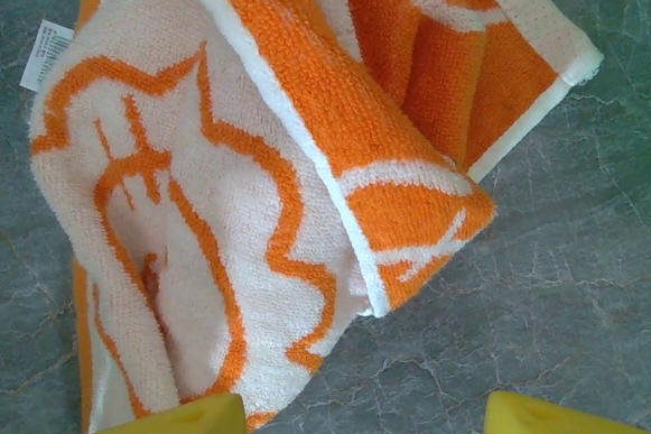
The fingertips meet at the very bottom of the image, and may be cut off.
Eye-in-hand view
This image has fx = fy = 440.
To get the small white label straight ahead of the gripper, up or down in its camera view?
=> up
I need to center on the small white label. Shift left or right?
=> left
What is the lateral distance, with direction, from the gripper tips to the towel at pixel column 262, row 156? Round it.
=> left 0.03 m
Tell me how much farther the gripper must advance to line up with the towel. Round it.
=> 0.06 m
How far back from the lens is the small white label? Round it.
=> 0.19 m
